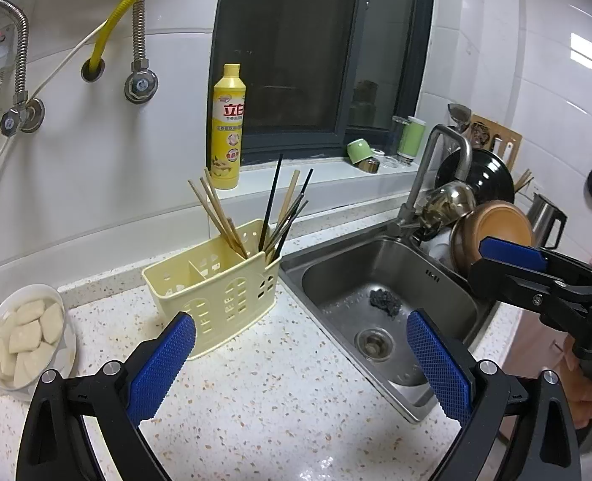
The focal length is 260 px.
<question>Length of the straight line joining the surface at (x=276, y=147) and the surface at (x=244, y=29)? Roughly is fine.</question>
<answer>30 centimeters</answer>
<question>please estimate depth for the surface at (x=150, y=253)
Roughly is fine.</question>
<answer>43 centimeters</answer>
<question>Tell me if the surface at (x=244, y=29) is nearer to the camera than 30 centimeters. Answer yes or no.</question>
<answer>No</answer>
